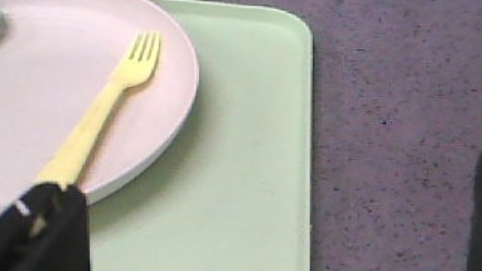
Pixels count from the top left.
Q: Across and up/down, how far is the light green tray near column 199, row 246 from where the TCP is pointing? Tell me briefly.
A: Move 35 mm to the left and 164 mm down.
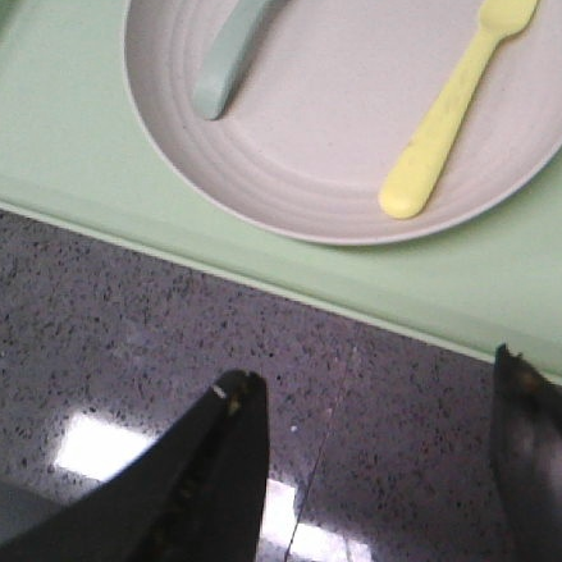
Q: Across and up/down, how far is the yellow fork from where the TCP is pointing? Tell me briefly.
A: Move 69 mm to the right and 68 mm up.
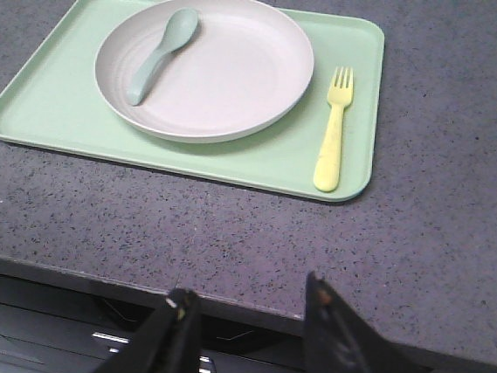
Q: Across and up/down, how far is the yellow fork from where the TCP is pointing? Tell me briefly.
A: Move 97 mm to the right and 18 mm up.
